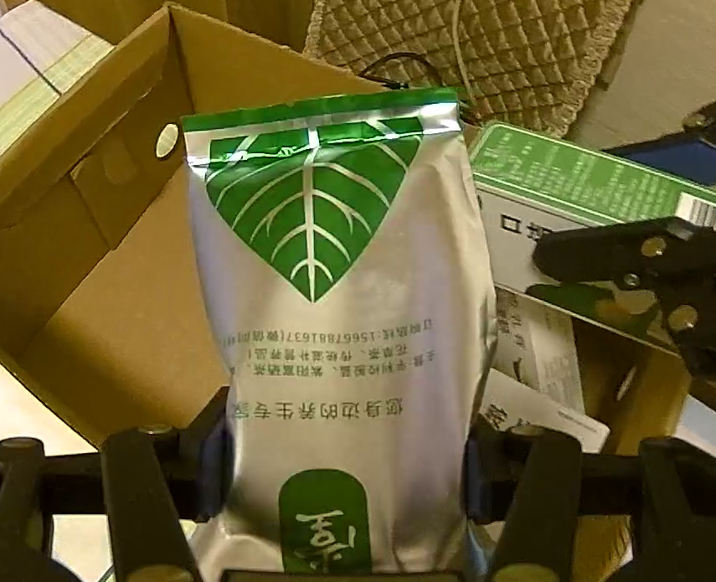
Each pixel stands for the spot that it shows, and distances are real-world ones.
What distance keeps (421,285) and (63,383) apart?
0.972 ft

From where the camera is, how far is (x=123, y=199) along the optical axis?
379 mm

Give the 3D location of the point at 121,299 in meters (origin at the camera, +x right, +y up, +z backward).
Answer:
(-0.150, -0.007, -0.380)

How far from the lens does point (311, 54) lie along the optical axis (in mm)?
902

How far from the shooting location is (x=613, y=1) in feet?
1.880

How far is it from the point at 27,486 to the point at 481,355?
0.294ft

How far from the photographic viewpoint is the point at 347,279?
5.28 inches

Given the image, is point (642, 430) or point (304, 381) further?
point (642, 430)

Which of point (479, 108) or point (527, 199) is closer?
point (527, 199)

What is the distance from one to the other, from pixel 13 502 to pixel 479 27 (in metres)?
0.754

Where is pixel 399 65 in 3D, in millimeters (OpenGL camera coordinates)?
(59, 314, -837)

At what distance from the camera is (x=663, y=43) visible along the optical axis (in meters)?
0.661

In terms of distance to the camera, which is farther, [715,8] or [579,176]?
[715,8]

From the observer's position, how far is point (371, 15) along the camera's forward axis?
2.627ft

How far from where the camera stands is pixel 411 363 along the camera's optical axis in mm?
126

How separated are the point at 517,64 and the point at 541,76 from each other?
34mm

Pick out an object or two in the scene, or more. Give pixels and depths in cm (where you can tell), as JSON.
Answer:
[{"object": "leaflet", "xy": [569, 425]}, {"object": "silver pouch", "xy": [348, 303], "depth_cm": 13.2}, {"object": "open cardboard box", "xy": [38, 211], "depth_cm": 31.1}]

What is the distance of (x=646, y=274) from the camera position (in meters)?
0.153
